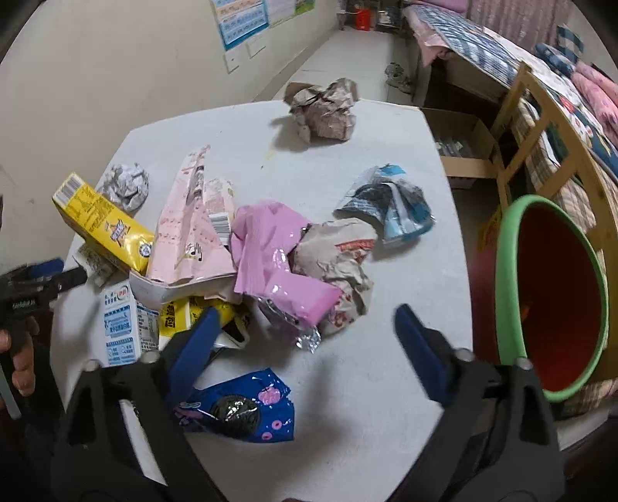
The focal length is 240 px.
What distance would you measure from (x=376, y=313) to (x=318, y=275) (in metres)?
0.071

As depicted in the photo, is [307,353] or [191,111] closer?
[307,353]

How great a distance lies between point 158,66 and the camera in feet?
1.386

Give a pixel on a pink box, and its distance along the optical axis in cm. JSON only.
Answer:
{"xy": [189, 232], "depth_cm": 13.0}

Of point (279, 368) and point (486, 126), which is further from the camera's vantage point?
point (486, 126)

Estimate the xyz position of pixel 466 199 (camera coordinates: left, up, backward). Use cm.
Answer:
(-58.1, 15.8, -72.5)

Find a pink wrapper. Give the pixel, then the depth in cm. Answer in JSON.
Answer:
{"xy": [278, 267], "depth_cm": 11.2}

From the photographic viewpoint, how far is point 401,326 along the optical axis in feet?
0.316

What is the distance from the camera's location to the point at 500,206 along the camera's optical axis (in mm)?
535

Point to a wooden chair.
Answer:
[544, 117]

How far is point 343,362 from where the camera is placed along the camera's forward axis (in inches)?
6.49

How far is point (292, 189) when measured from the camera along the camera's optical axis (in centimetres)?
23.7

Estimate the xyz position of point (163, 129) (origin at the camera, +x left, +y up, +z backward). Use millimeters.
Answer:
(248, 196, -322)

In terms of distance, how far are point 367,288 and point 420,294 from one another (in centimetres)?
6.9

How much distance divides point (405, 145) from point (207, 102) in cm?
74.6

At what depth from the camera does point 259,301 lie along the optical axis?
10.2 cm

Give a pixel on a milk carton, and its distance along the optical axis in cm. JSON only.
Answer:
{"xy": [122, 328], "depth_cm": 14.8}

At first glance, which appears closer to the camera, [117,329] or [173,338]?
[173,338]

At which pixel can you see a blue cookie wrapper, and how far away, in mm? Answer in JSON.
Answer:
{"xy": [240, 409], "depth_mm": 124}

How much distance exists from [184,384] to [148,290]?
6.2 centimetres

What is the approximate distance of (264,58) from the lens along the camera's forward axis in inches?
34.83

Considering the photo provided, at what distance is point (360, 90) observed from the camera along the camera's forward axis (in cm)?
106.4
